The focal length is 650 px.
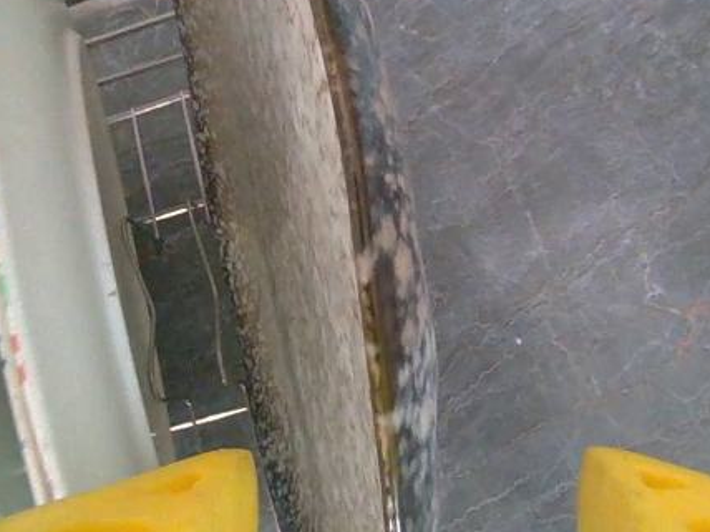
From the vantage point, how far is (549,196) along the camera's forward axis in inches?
13.09

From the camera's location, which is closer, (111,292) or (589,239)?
(111,292)

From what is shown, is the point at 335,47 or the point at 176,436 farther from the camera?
the point at 176,436

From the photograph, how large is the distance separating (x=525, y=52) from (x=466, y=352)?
165mm

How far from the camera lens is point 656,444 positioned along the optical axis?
0.310 metres

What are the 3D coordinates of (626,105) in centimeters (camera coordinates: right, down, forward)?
(14.3, -8.5, 32.8)

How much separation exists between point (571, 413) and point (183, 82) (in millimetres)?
285

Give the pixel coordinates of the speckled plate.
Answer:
[261,259]

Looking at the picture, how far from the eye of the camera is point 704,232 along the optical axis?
31.4 cm

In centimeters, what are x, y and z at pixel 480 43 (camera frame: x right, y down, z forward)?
(6.9, -12.3, 34.9)

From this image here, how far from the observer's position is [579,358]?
322 millimetres

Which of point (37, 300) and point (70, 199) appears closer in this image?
point (37, 300)

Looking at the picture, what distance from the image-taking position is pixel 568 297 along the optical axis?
0.326m

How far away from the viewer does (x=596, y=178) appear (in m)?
0.328

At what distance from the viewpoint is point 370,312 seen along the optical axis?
0.084m

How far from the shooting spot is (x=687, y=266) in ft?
1.030

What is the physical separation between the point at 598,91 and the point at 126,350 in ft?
0.897

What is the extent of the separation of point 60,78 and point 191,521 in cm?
13.3
